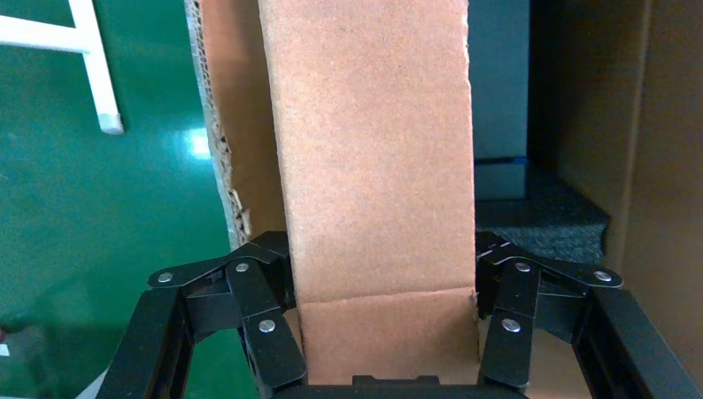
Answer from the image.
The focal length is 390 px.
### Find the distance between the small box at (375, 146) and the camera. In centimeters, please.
The range from the camera to the small box at (375, 146) is 11.2cm.

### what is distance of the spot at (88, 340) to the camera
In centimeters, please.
The spot at (88, 340) sits 158.5cm from the camera.

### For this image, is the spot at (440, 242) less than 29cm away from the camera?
yes

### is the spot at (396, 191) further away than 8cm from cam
yes

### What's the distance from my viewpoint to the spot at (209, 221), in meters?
Along the camera's viewing axis, the spot at (209, 221) is 1.299m out.

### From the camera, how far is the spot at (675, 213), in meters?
Along the camera's viewing axis, the spot at (675, 213) is 0.288m out.

